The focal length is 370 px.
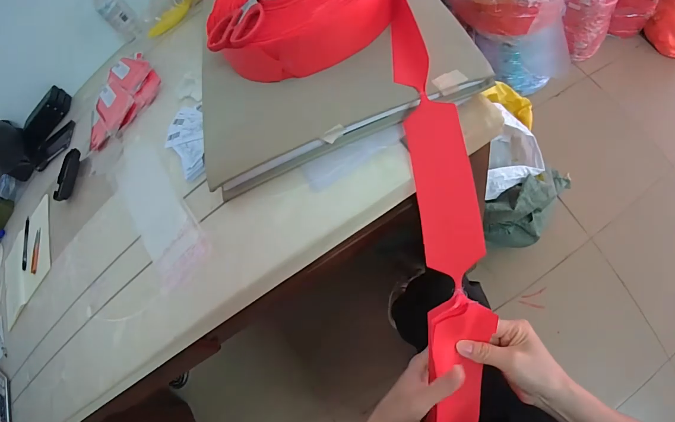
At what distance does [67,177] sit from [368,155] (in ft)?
2.080

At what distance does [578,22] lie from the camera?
3.278ft

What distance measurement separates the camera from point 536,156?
73.3cm

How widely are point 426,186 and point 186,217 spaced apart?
0.303 m

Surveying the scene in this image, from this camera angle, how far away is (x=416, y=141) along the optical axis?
0.366 meters

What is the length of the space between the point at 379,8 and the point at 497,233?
0.688 meters

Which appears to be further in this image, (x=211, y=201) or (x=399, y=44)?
(x=211, y=201)

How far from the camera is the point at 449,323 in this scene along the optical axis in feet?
0.994

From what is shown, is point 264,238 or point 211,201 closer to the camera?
point 264,238

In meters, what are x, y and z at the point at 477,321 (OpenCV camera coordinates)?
(0.127, 0.102, 0.306)

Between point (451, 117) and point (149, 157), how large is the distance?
17.68 inches

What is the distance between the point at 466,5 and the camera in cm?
81.7

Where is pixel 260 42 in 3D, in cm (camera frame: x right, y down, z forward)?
(-9.0, -18.8, 37.3)

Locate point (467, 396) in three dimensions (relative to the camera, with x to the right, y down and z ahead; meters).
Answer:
(0.130, 0.192, 0.324)

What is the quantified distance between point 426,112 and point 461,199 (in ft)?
0.324

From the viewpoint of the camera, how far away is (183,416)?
1097 mm

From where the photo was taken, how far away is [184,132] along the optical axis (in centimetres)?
49.6

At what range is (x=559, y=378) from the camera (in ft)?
0.884

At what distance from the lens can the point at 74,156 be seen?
604 millimetres

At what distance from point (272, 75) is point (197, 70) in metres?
0.226
